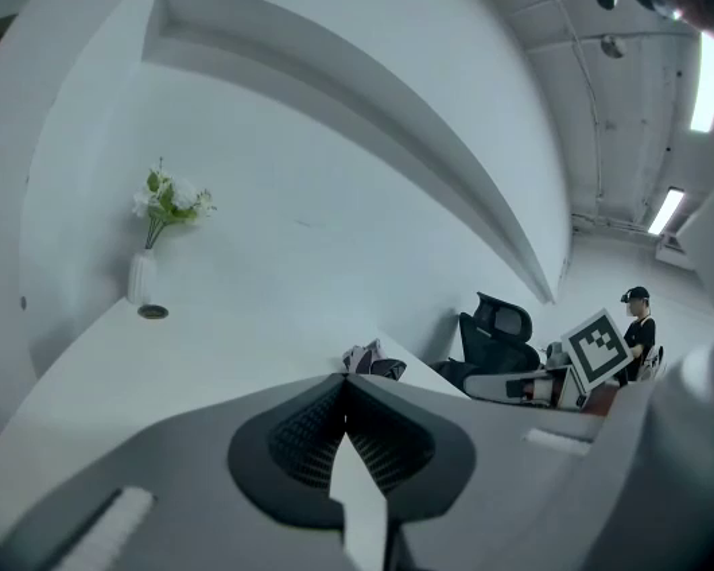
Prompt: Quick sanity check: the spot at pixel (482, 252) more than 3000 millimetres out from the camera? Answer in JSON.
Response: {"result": false}

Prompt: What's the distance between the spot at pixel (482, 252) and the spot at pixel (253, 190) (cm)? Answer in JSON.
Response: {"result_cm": 116.3}

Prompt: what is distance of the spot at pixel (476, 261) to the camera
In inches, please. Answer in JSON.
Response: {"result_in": 41.3}

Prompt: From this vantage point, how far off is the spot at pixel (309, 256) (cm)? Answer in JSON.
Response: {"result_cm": 56.2}

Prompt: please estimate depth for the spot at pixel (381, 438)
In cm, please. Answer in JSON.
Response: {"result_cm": 7.9}

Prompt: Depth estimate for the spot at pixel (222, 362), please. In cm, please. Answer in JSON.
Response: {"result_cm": 30.1}

